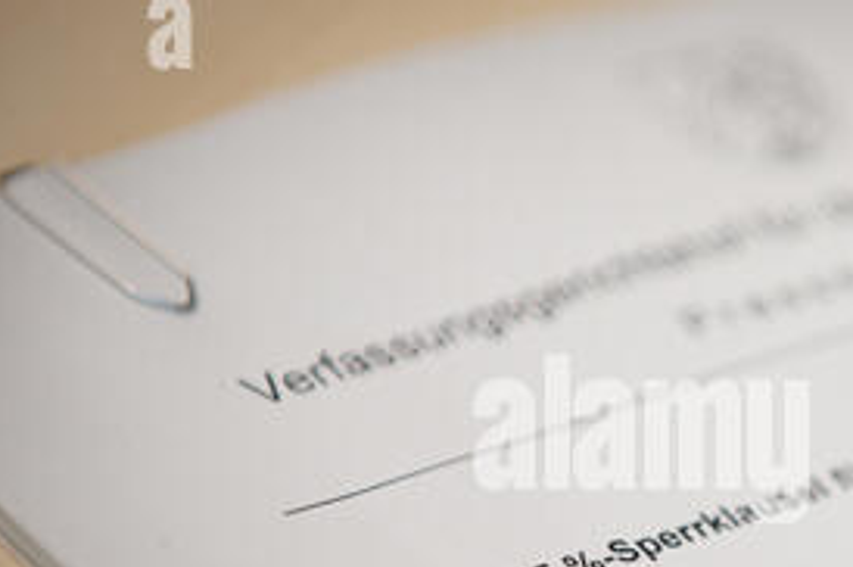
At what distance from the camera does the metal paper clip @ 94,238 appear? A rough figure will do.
It's about 19 cm away.

